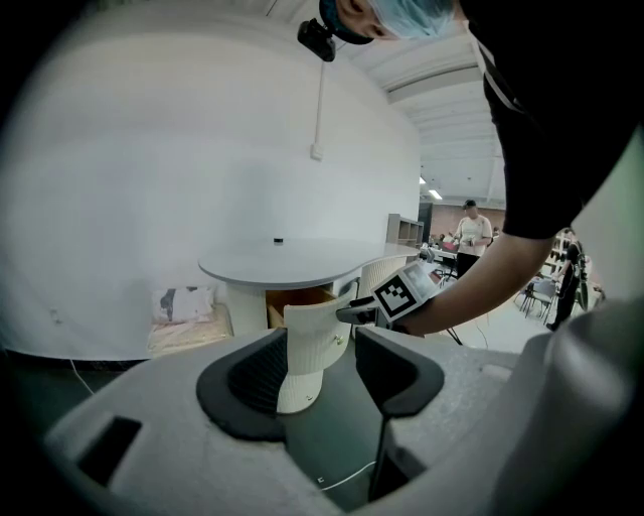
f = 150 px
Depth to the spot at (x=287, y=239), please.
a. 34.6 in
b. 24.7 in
a
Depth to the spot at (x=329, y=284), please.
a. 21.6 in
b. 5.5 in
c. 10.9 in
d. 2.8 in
a
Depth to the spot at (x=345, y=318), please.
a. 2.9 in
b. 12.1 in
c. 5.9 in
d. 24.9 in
b
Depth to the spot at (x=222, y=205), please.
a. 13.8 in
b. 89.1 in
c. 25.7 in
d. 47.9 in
c
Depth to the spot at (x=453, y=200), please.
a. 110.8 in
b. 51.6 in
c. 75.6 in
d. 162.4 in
d
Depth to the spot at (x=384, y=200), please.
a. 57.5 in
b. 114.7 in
a
